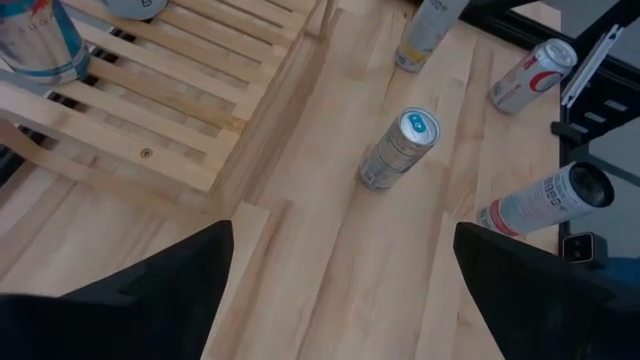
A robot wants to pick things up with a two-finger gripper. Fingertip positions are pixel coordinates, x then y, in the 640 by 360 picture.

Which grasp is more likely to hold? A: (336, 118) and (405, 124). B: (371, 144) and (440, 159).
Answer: B

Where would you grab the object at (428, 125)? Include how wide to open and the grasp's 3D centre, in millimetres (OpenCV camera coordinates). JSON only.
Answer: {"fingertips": [[383, 120], [430, 160]], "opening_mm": 74, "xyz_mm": [101, -51, 387]}

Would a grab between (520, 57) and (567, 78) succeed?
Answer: Yes

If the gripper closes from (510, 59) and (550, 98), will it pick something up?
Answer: No

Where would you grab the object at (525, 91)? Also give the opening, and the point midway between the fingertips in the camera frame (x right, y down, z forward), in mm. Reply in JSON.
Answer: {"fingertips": [[524, 48], [564, 85]], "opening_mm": 85, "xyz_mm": [354, -185, 511]}

